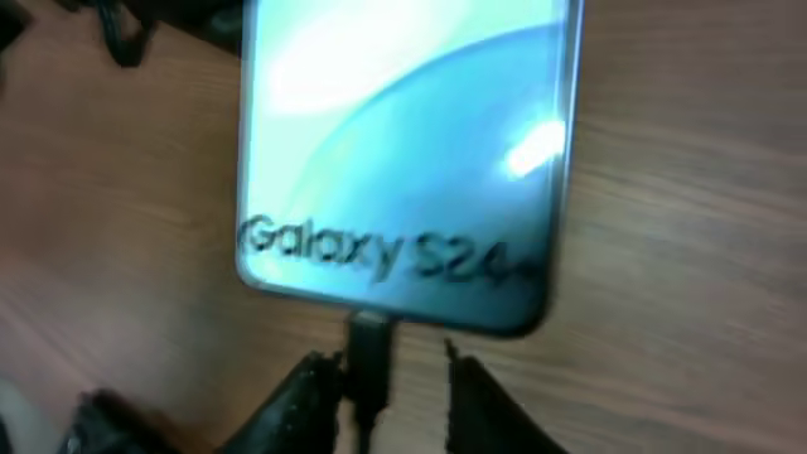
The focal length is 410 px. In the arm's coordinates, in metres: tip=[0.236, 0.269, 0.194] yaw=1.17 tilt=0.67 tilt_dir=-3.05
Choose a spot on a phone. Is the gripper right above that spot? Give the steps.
Phone: pixel (404, 151)
Going straight down, the gripper lands at: (398, 375)
Gap right in the image: about 0.008 m
Gap up in the image: about 0.047 m
Image right, in the arm's axes = (cos(yaw), sin(yaw)) = (cos(1.17), sin(1.17)) = (0.390, 0.921)
Image up, in the arm's axes = (-sin(yaw), cos(yaw)) = (-0.921, 0.390)
Move = gap right * image right + gap up * image up = 0.008 * (0.390, 0.921) + 0.047 * (-0.921, 0.390) = (-0.040, 0.026) m
Goal = tip + move = (0.236, 0.269) + (-0.040, 0.026) = (0.196, 0.295) m
Length of the move = sqrt((-0.040)^2 + 0.026^2) = 0.048 m
Lined up (within 0.02 m)? 0.048 >= 0.02, so no
